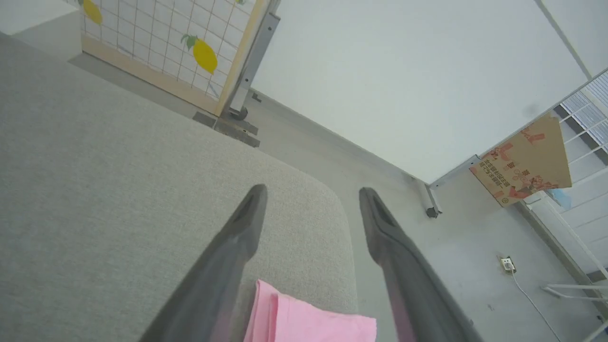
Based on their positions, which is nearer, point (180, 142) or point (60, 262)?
point (60, 262)

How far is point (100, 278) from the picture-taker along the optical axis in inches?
7.61

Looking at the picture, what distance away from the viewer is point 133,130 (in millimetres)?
297

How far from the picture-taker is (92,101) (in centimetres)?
29.0

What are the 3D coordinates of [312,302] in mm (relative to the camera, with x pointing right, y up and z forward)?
(10, -169, 298)

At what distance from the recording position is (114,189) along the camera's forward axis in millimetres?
240

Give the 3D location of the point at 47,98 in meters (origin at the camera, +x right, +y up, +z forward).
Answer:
(-0.300, 0.084, 0.258)

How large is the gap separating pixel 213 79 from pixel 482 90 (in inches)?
41.83

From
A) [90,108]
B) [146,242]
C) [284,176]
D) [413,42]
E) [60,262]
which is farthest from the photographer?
[413,42]

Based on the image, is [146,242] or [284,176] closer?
[146,242]

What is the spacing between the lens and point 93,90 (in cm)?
30.1

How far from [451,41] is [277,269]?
3.238 ft

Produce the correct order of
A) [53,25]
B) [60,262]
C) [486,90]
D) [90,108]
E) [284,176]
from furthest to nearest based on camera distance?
1. [486,90]
2. [53,25]
3. [284,176]
4. [90,108]
5. [60,262]

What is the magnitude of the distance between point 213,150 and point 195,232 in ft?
0.447

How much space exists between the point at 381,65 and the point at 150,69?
0.826 metres

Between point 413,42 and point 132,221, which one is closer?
point 132,221

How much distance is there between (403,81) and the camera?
0.953 metres

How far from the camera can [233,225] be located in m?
0.087

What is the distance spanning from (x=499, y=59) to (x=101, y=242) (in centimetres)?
124.6

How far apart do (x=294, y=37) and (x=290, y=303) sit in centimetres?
87.1

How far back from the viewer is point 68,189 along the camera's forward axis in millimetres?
216

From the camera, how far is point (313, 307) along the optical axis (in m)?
0.258

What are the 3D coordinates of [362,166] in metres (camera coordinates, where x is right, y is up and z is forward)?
(0.308, 0.022, 1.260)
